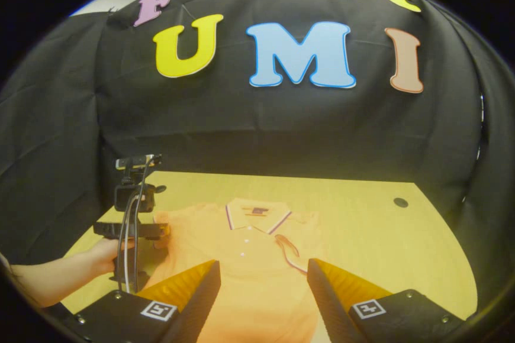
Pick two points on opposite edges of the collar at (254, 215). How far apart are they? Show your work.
Physical size ≈ 15.0 cm
Edges: (226, 213), (285, 219)
Size in pixels = √((285 - 226)² + (219 - 213)²) = 59 px
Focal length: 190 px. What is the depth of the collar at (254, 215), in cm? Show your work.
Depth = focal length · physical size / size in pixels = 190 · 15.0 / 59 = 48.3 cm
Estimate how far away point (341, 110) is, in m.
0.54
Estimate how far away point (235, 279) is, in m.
0.31
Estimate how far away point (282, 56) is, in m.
0.49
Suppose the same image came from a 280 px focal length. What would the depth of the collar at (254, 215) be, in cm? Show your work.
Depth = focal length · physical size / size in pixels = 280 · 15.0 / 59 = 71.2 cm
